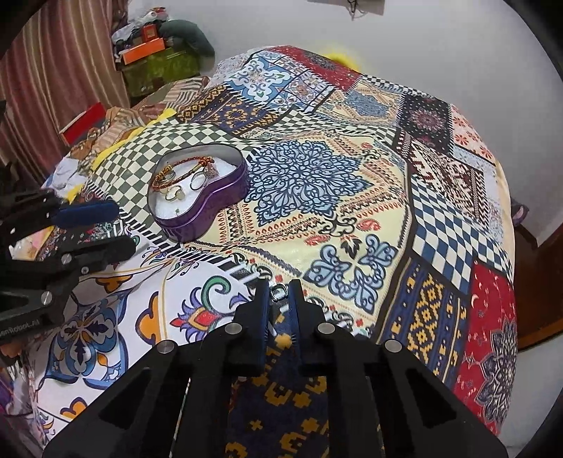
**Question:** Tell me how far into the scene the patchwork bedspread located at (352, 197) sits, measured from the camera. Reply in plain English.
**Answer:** Depth: 17.6 cm.

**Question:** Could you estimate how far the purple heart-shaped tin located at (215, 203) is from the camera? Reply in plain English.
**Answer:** 18.5 cm from the camera.

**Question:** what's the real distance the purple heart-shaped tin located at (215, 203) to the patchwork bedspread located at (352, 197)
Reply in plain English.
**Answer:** Best guess: 11.9 cm.

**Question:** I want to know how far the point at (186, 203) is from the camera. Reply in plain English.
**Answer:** 18.0 cm, roughly.

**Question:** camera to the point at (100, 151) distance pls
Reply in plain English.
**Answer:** Roughly 54.2 cm.

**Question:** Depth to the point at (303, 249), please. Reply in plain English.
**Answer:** Its depth is about 13.8 cm.

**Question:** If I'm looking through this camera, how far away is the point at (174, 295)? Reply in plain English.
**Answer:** Somewhere near 12.0 cm.

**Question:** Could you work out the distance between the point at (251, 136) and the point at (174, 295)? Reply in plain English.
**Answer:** About 26.7 cm.

